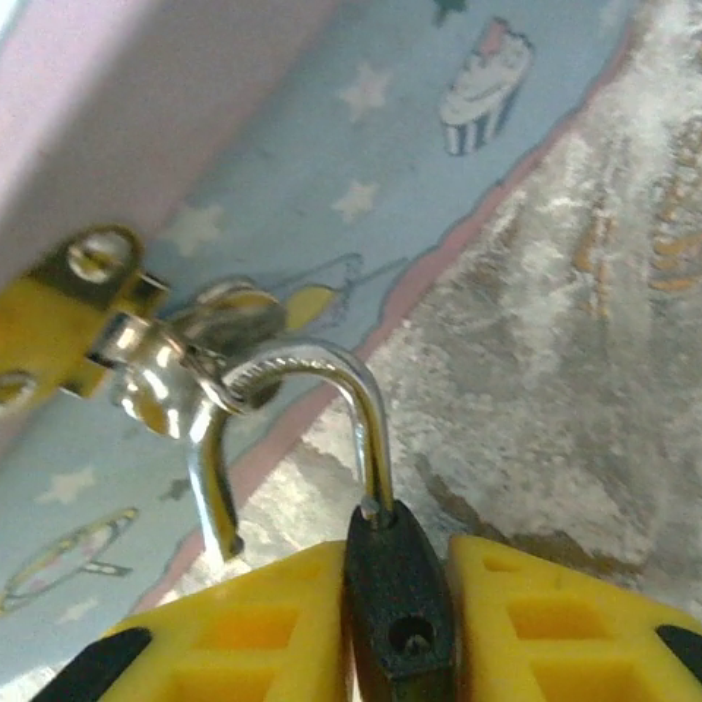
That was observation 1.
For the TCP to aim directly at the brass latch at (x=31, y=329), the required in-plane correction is 4 cm left and 5 cm up.
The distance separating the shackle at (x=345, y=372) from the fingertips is 4 cm.
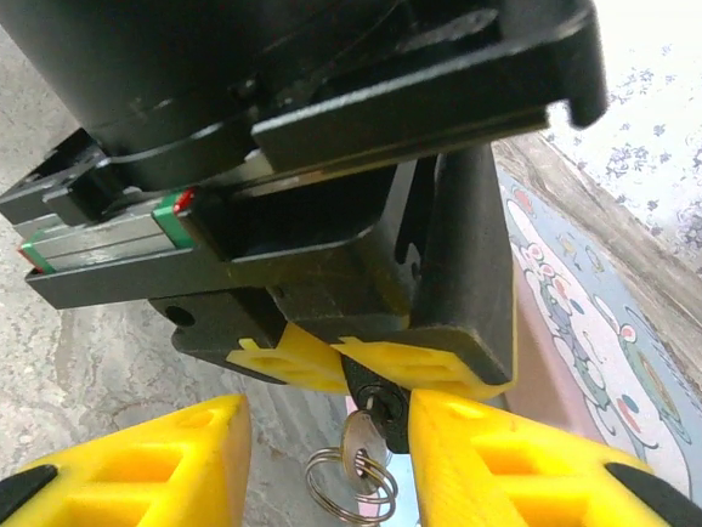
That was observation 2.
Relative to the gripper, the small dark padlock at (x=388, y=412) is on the right.
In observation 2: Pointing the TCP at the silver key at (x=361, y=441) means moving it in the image down.
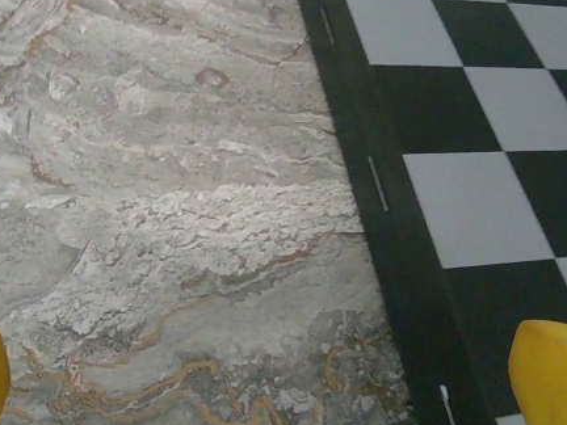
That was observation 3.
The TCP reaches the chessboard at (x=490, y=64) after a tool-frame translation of 9 cm right, 2 cm up and 13 cm forward.
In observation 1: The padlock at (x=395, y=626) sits 2 cm from the gripper's fingertips.
